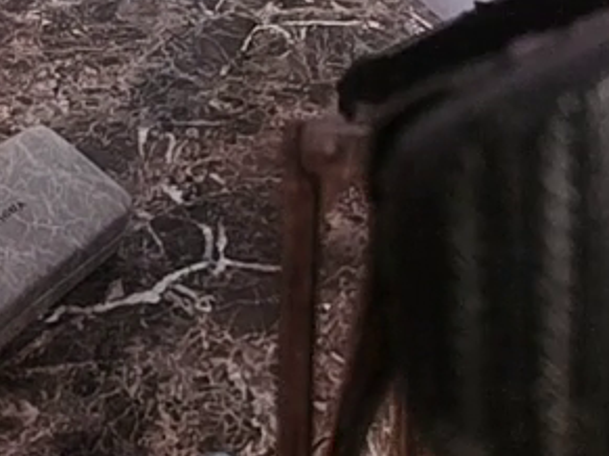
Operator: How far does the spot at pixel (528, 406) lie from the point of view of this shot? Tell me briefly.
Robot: About 30mm from the camera.
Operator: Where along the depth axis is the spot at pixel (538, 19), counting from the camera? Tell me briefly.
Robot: Around 96mm.
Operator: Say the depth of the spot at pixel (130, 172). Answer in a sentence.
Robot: Its depth is about 377mm.
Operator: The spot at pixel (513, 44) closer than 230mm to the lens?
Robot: Yes
